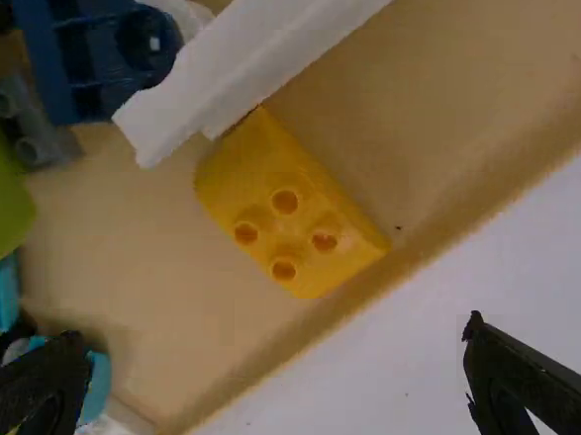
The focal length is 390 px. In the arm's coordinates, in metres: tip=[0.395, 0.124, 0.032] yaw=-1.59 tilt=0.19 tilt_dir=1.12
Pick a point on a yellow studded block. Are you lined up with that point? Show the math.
Yellow studded block: at (267, 193)
Where the gripper would land: (292, 283)
Gap right in the image ≈ -0.008 m
Gap up in the image ≈ 0.030 m
Image right, in the arm's axes = (cos(yaw), sin(yaw)) = (cos(-1.59), sin(-1.59)) = (-0.019, -1.000)
Image up, in the arm's axes = (-sin(yaw), cos(yaw)) = (1.000, -0.019)
Move = gap right × image right + gap up × image up = -0.008 × (-0.019, -1.000) + 0.030 × (1.000, -0.019) = (0.030, 0.007) m
Goal = tip + move = (0.395, 0.124) + (0.030, 0.007) = (0.425, 0.131) m
Length of the move = √(0.030² + 0.007²) = 0.031 m
Lined up (within 0.02 m)? 0.031 ≥ 0.02, so no
